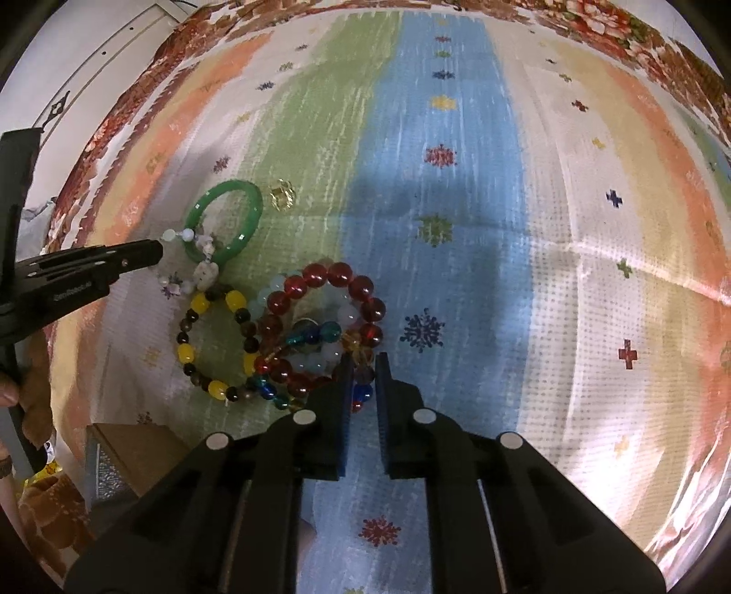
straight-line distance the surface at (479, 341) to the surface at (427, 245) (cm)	6.1
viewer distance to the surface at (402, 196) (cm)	16.7
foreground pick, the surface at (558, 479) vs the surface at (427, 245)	surface at (558, 479)
